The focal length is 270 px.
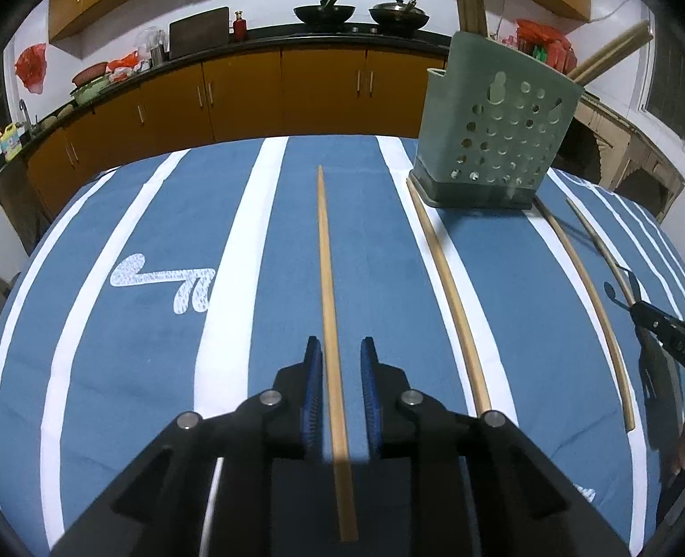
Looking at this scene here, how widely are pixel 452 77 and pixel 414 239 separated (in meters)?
0.120

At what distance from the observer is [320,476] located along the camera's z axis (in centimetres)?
9.3

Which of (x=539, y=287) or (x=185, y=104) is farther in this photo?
(x=185, y=104)

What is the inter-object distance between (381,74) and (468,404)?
135.0 centimetres

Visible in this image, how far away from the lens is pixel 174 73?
33.17 inches

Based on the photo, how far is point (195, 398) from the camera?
110mm

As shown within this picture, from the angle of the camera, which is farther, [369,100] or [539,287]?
[369,100]

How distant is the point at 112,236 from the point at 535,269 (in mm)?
364

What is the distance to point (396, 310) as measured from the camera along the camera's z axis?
148 millimetres

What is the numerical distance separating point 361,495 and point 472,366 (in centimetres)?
8.4

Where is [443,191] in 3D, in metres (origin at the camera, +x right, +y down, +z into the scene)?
(0.083, -0.071, 0.205)

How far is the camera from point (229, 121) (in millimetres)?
1119

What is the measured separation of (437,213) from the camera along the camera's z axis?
209mm

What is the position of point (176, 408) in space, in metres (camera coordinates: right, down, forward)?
(-0.082, 0.064, 0.105)

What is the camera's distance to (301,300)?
0.494 feet

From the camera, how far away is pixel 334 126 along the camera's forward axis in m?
1.212

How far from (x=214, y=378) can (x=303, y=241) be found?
104 millimetres

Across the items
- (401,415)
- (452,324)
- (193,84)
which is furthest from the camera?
(193,84)

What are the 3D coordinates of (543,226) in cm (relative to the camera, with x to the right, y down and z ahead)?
(19.9, -5.1, 21.2)

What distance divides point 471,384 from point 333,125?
136.5 cm

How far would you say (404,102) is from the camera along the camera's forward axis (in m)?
1.116

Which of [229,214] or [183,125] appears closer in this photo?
[229,214]

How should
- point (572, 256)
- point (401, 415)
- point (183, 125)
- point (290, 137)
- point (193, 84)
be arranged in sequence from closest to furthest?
1. point (401, 415)
2. point (572, 256)
3. point (290, 137)
4. point (193, 84)
5. point (183, 125)
